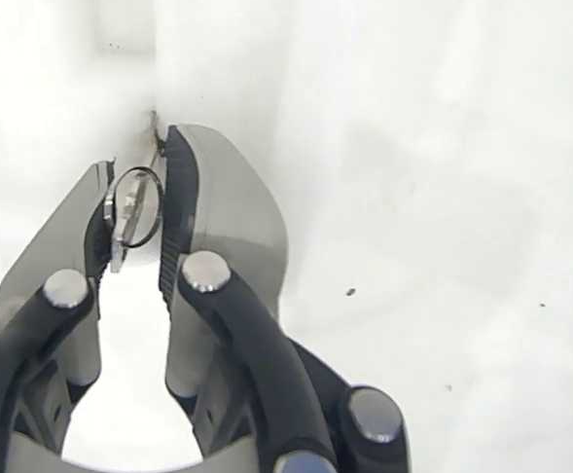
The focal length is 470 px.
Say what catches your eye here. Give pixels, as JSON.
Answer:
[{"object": "small metal key", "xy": [126, 214]}]

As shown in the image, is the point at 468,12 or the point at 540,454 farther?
the point at 540,454

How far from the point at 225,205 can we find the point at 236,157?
0.051ft

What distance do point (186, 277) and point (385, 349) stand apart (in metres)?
0.139

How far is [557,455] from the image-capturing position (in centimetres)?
24.6

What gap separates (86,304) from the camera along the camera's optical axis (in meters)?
0.080

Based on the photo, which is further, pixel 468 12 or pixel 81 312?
pixel 468 12

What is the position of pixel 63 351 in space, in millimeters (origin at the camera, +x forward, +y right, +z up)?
(76, -38, -21)

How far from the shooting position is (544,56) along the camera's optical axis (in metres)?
0.142

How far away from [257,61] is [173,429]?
195 mm

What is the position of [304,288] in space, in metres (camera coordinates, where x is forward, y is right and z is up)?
(0.192, 0.005, -0.019)

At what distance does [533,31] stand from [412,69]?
0.032 meters

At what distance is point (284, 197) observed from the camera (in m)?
0.168

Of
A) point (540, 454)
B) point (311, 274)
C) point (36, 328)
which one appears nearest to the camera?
point (36, 328)

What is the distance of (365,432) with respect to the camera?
0.078 m

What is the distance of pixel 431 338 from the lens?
0.674 feet

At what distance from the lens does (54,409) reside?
0.256ft

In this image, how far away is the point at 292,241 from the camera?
17.8 cm
